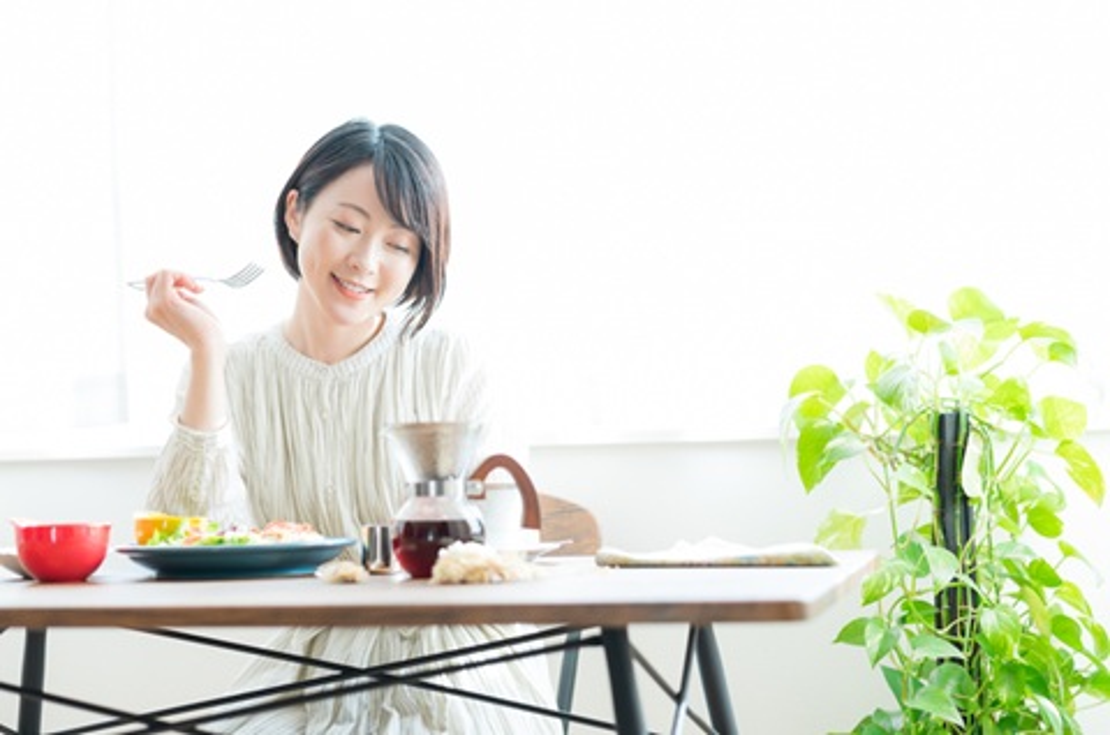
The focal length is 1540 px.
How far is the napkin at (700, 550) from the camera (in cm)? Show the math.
Endpoints: (597, 553), (830, 551)
Real span: about 24.3 cm
Span in pixels = sqrt((830 - 597)^2 + (553 - 551)^2) = 233 px
Depth = focal length * real span / span in pixels = 1540 * 24.3 / 233 = 160.6 cm
